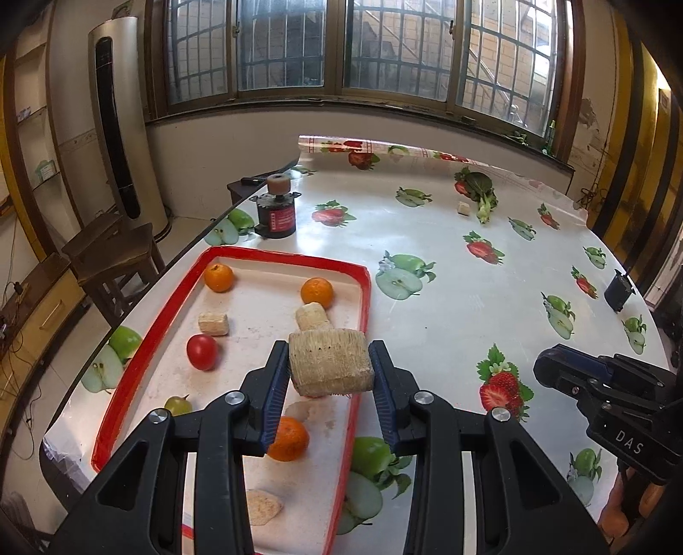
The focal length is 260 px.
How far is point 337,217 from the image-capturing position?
436mm

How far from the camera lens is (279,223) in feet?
1.219

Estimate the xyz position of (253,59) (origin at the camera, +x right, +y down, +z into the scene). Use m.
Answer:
(-0.471, -1.381, 1.170)

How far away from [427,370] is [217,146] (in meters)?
1.719

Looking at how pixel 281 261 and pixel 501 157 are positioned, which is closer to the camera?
pixel 281 261

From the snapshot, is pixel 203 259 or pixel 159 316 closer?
pixel 159 316

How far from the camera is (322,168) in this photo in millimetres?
591

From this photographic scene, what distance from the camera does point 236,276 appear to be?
1.038 feet

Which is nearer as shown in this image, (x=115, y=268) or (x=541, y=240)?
(x=541, y=240)

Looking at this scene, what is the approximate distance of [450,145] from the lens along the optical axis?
1.096m

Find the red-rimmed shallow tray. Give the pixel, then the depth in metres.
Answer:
(167, 384), 0.205 metres

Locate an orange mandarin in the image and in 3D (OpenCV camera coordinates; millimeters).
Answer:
(288, 439), at (-28, 111, 158)

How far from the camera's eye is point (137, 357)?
0.194 meters

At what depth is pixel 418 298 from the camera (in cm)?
30.6

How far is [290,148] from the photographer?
1344 millimetres

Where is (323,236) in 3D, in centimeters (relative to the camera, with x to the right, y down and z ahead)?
(-0.8, -6.6, 39.5)

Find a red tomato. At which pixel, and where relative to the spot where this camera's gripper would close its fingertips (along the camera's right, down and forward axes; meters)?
(202,352), offset (-0.113, 0.030, 0.080)

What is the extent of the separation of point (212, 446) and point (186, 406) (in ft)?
0.536

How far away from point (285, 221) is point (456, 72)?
1297 mm

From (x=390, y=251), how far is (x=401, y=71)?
1.336 m
